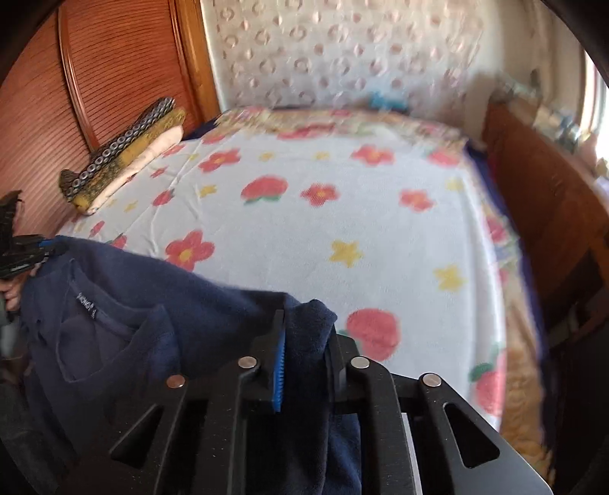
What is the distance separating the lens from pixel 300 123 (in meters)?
1.079

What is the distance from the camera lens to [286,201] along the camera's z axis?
0.220 m

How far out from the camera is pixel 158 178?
304 mm

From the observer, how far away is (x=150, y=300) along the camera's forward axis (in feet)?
0.466

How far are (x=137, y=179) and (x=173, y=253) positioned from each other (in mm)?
261

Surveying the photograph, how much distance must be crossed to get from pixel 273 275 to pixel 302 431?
10.6 cm

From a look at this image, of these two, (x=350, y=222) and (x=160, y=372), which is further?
(x=350, y=222)

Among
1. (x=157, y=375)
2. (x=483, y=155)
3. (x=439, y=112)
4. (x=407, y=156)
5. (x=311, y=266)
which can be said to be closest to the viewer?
(x=157, y=375)

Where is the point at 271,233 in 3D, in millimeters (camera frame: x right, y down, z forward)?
(-26, -21, 194)

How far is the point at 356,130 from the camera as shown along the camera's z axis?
0.972 m

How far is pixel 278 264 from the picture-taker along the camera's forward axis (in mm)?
172

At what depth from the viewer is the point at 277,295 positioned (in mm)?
144

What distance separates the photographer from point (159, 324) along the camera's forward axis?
12.7 cm

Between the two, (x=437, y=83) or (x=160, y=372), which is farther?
(x=437, y=83)

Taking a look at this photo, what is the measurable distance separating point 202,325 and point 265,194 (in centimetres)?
14.8

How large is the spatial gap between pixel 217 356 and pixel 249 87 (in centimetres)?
232.0

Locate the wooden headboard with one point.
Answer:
(114, 75)

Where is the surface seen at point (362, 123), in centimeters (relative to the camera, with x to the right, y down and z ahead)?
(30.3, -68.8, 102.9)
